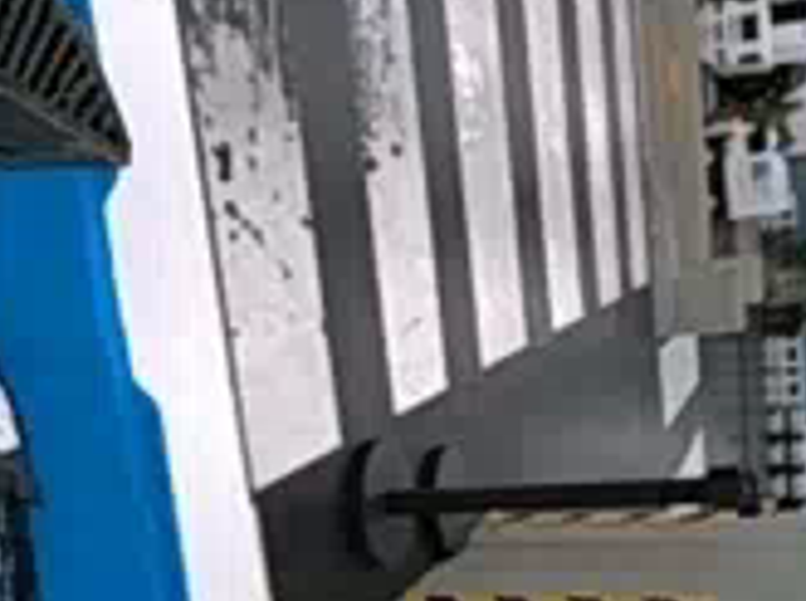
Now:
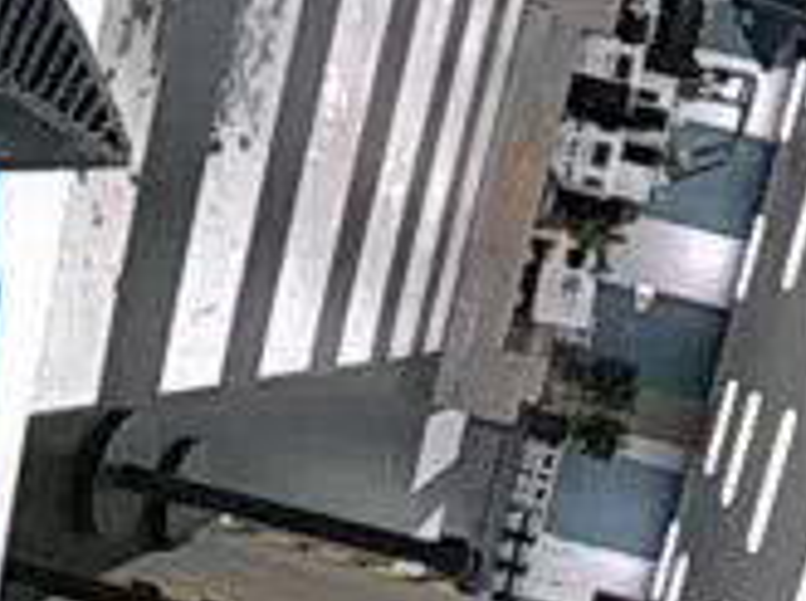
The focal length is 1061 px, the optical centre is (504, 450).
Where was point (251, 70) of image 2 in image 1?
[380, 78]
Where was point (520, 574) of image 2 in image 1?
[798, 473]
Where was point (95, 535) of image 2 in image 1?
[378, 566]
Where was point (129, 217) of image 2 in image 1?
[313, 261]
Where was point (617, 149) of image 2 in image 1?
[765, 15]
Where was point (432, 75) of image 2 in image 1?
[554, 15]
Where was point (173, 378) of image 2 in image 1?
[404, 397]
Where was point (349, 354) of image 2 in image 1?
[561, 315]
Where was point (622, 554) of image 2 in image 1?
out of view
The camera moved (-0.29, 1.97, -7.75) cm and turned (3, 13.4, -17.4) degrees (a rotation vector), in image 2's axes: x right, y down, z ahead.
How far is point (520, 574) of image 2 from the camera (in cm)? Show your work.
Same point in image 1: (798, 473)
Lens distortion: small
With the camera's turn undone = (798, 473) rotated by (-3, -13.4, 17.4) degrees = (519, 574)
Parallax in x = 519 - 520 = -1 px, too small to triangulate
Depth ≈ 1224.7 cm
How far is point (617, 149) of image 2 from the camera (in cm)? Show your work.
Same point in image 1: (765, 15)
Lens distortion: small
With the camera's turn undone = (765, 15) rotated by (-3, -13.4, 17.4) degrees = (615, 150)
Parallax in x = 615 - 617 = -2 px, too small to triangulate
Depth ≈ 958.8 cm
